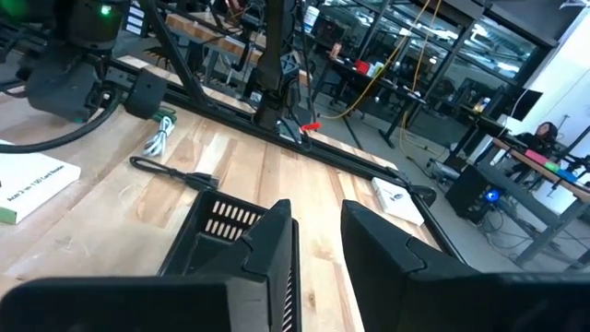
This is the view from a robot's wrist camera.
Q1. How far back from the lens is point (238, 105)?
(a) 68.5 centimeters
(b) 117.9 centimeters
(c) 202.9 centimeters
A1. a

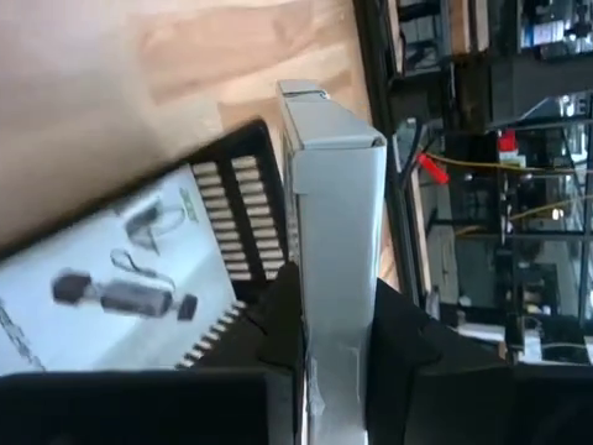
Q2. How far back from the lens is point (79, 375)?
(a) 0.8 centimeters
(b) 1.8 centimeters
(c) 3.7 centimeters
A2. c

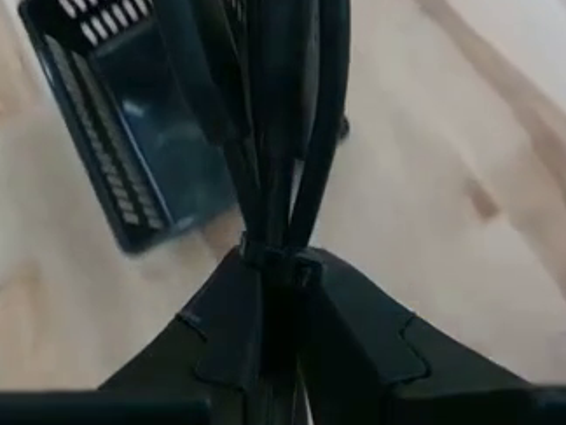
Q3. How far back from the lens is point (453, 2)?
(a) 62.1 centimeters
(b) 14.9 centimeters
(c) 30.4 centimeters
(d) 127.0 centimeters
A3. c

